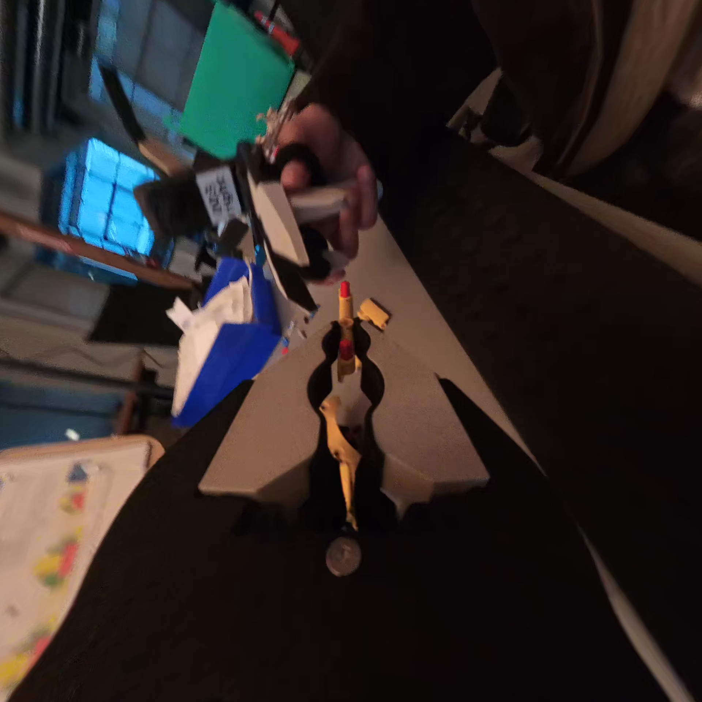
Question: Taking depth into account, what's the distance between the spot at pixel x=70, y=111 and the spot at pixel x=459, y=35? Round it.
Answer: 741 cm

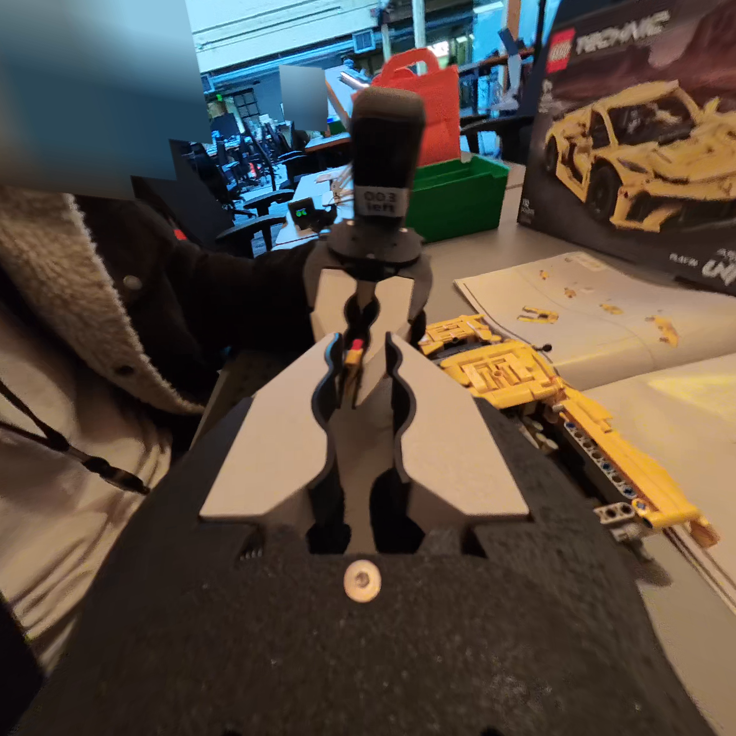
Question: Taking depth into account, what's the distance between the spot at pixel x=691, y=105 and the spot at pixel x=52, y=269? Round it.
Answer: 61 cm

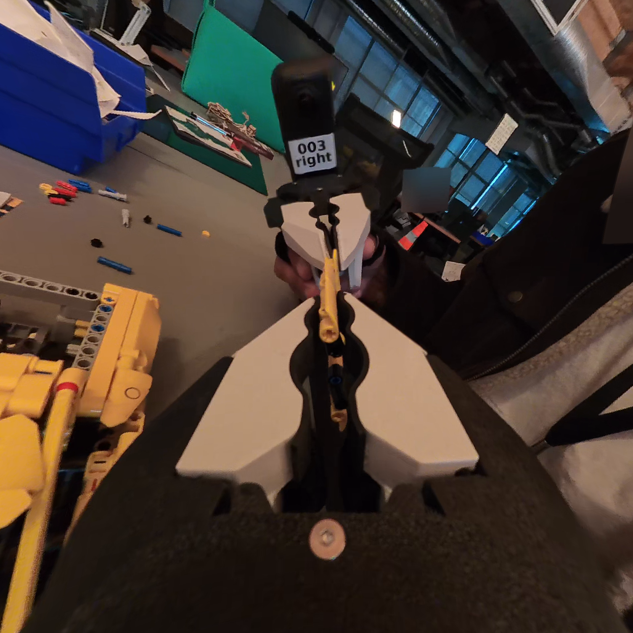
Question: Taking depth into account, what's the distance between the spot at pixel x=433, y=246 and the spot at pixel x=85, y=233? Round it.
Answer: 385 cm

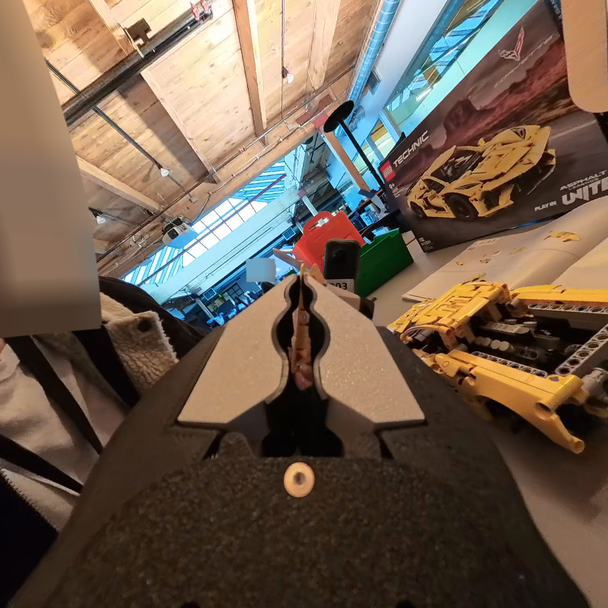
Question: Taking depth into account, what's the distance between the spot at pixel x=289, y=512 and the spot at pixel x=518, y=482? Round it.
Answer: 19 cm

